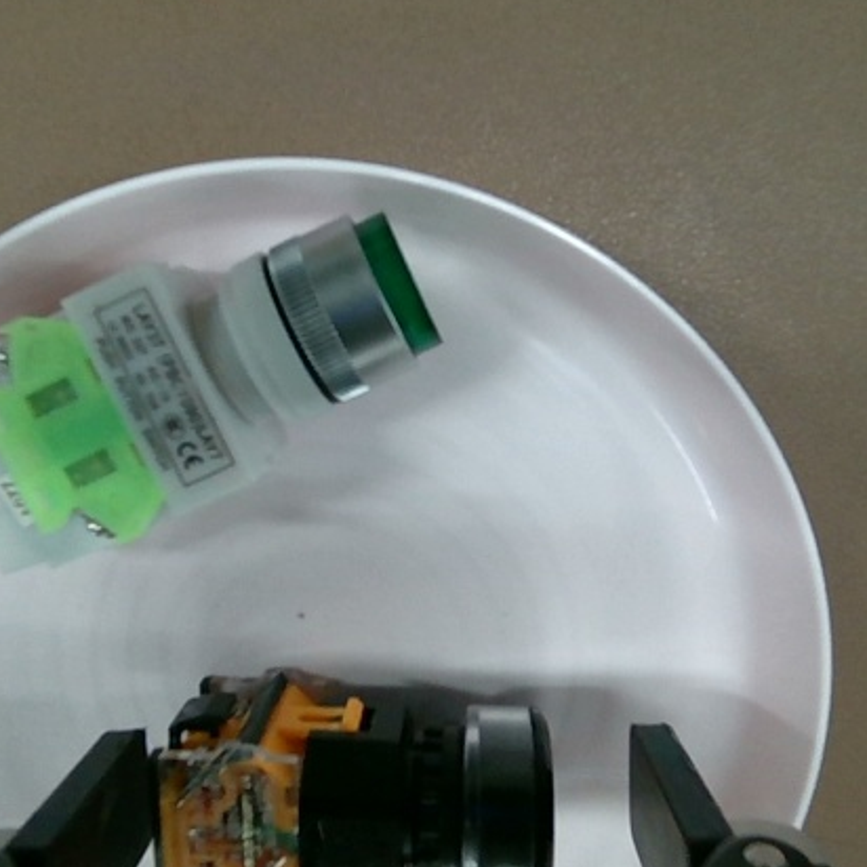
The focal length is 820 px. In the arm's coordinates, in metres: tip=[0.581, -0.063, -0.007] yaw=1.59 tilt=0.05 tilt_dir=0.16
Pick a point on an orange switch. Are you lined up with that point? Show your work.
Orange switch: pixel (354, 819)
Going straight down, the gripper lands at: (388, 741)
Gap right in the image ≈ -0.004 m
Gap up in the image ≈ 0.003 m
Image right, in the arm's axes = (cos(yaw), sin(yaw)) = (cos(1.59), sin(1.59)) = (-0.019, 1.000)
Image up, in the arm's axes = (-sin(yaw), cos(yaw)) = (-1.000, -0.019)
Move = gap right × image right + gap up × image up = -0.004 × (-0.019, 1.000) + 0.003 × (-1.000, -0.019) = (-0.003, -0.004) m
New position = tip + move = (0.581, -0.063) + (-0.003, -0.004) = (0.578, -0.067) m
Distance to move = √((-0.003)² + (-0.004)²) = 0.005 m
Lined up (within 0.02 m)? 0.005 < 0.02, so yes
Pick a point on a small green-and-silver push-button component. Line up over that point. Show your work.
Small green-and-silver push-button component: pixel (175, 398)
Going straight down, the gripper lands at: (388, 741)
Gap right in the image ≈ -0.029 m
Gap up in the image ≈ 0.074 m
Image right, in the arm's axes = (cos(yaw), sin(yaw)) = (cos(1.59), sin(1.59)) = (-0.019, 1.000)
Image up, in the arm's axes = (-sin(yaw), cos(yaw)) = (-1.000, -0.019)
Move = gap right × image right + gap up × image up = -0.029 × (-0.019, 1.000) + 0.074 × (-1.000, -0.019) = (-0.073, -0.030) m
New position = tip + move = (0.581, -0.063) + (-0.073, -0.030) = (0.508, -0.093) m
Distance to move = √((-0.073)² + (-0.030)²) = 0.079 m
Lined up to begin with (within 0.02 m)? 0.079 ≥ 0.02, so no
